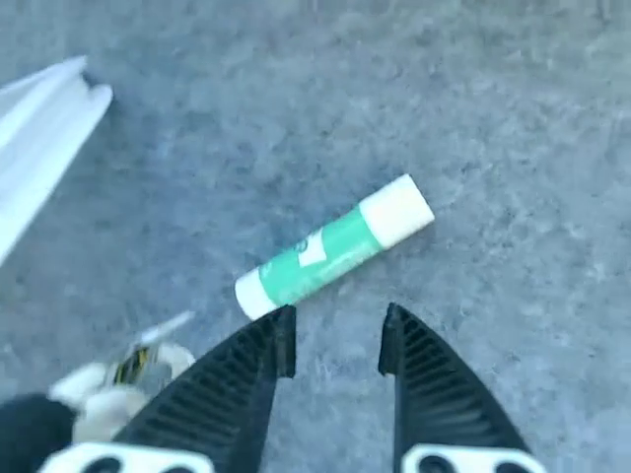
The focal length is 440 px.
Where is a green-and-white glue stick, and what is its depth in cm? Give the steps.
Pixel: (395, 212)
Opposite edges: (243, 308), (421, 195)
Apparent size = sqrt((421 - 243)^2 + (308 - 195)^2) = 211 px
Actual size ≈ 8.2 cm
Distance from the camera = focal length * actual size / apparent size = 440 * 8.2 / 211 = 17.1 cm
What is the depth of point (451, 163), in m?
0.173
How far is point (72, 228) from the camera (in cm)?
20.9
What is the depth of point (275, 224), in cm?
18.9
